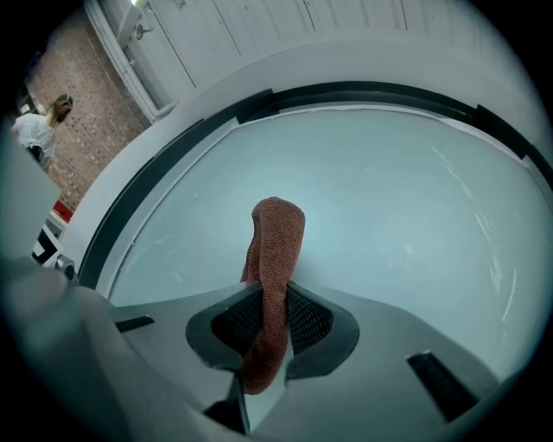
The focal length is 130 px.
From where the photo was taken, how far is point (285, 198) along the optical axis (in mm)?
190

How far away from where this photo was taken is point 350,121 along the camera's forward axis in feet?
0.95

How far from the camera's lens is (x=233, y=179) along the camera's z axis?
268 mm

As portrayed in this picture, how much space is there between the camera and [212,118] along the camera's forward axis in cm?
46.6

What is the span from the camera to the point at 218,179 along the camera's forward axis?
0.968 ft

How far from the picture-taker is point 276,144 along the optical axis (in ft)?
1.01

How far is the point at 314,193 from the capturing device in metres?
0.18

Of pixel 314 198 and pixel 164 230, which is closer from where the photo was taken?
pixel 314 198

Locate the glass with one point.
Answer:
[390, 199]

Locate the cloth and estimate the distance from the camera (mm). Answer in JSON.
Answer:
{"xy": [275, 258], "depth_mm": 98}

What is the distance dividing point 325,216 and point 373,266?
0.08 m

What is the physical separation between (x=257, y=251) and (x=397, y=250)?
13.9 cm

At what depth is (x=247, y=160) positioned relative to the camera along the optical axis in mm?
304

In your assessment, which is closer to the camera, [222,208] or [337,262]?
[337,262]

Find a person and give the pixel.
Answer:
(39,129)

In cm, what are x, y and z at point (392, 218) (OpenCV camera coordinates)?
(13.4, 0.0, 12.2)

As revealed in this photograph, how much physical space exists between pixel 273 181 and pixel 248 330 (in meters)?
0.20

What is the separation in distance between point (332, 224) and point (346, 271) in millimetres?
54

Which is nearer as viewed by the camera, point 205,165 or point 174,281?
point 174,281

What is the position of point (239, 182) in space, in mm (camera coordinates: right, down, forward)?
(-75, -74, 253)
